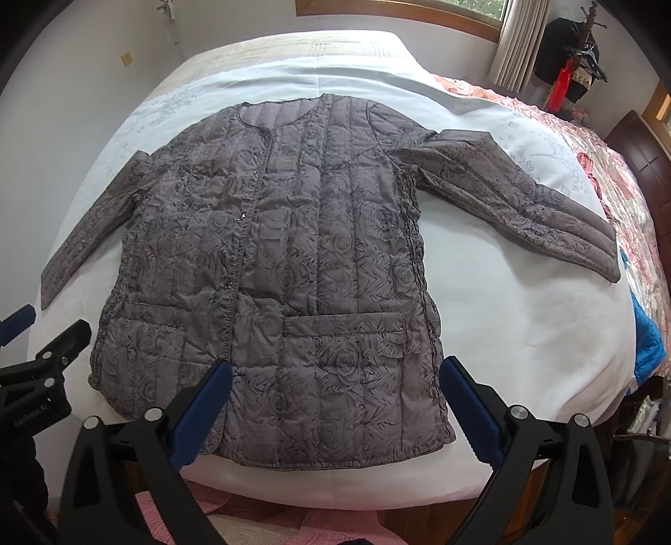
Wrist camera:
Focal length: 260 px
What's the depth of the bed near 524,335 in this frame? (in mm) Tell me briefly.
=> 247 mm from the camera.
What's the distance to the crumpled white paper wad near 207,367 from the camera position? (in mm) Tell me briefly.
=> I don't see a crumpled white paper wad.
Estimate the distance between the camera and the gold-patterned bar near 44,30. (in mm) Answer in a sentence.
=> I can't answer that: there isn't a gold-patterned bar in the photo.
